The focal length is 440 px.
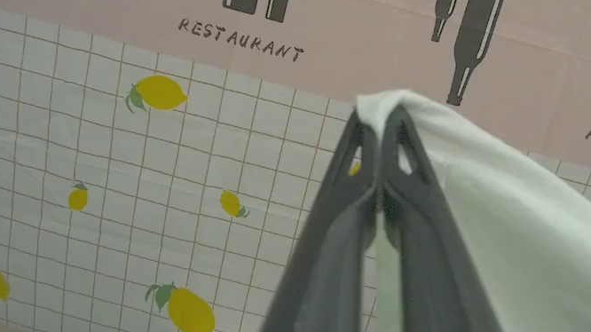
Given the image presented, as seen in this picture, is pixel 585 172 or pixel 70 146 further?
pixel 70 146

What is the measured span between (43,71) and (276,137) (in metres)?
0.344

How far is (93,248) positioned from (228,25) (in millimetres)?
419

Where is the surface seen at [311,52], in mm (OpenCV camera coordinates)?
(20, -154, 575)

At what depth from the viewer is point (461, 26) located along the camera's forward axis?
1.738ft

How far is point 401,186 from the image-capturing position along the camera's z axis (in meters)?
0.078

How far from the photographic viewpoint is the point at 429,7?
528 mm

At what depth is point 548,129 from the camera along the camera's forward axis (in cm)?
56.2

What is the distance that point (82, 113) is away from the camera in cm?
66.4

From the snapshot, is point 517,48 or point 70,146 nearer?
point 517,48

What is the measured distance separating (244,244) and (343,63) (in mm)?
319

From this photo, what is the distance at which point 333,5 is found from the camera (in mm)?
546

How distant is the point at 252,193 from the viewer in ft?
2.198

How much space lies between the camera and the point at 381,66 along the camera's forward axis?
1.860 ft

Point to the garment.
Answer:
[578,281]

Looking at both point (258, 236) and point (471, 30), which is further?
point (258, 236)

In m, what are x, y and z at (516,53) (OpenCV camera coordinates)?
(0.297, -0.148, 0.532)

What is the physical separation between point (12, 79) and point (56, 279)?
1.079 feet
